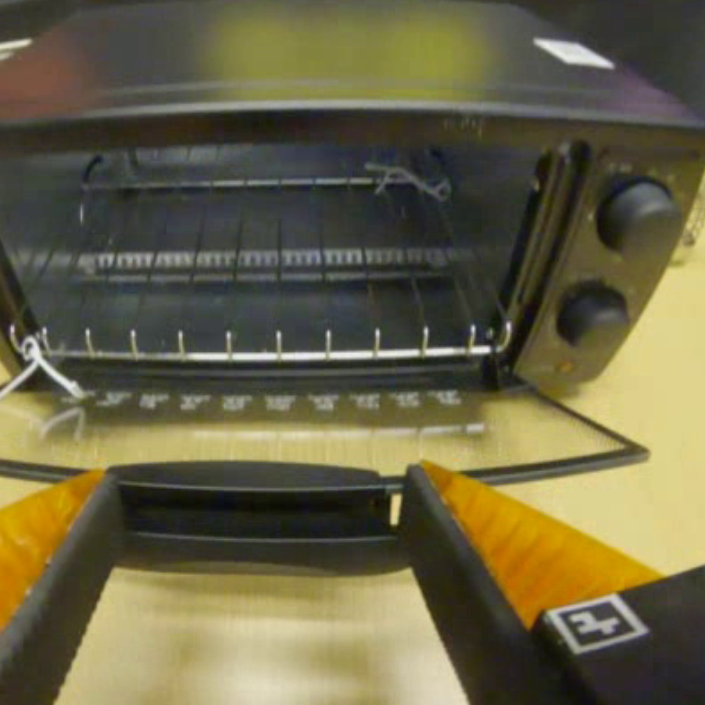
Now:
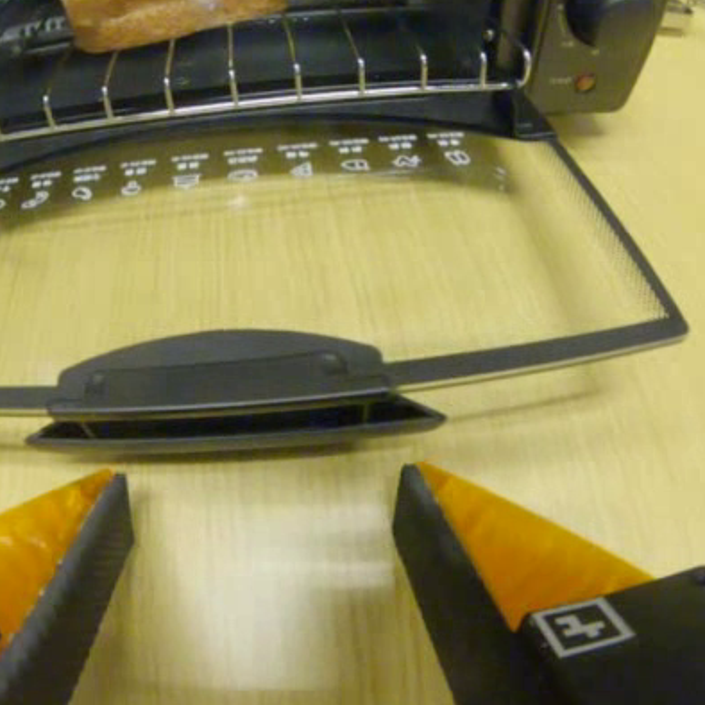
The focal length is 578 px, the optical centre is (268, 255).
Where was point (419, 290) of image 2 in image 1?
hidden
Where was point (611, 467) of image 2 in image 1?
hidden
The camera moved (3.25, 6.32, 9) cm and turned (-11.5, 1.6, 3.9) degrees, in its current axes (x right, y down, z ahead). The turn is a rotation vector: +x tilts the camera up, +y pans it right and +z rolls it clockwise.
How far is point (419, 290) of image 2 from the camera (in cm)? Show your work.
In image 1: hidden, so can't triangulate
Depth by eye ≈ 17.8 cm
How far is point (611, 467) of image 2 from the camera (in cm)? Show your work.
In image 1: hidden, so can't triangulate
Depth by eye ≈ 13.5 cm
